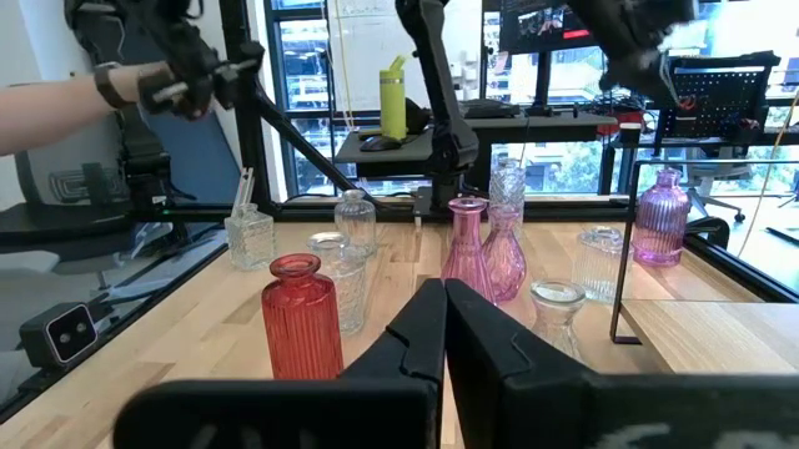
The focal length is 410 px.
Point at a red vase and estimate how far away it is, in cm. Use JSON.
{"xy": [297, 298], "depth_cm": 27.4}
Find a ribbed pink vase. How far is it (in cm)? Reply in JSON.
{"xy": [662, 213], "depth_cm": 54.5}
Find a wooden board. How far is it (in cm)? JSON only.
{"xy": [197, 337], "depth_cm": 43.0}
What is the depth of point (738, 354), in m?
0.31
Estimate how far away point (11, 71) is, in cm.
160.3
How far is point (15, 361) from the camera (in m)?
0.38
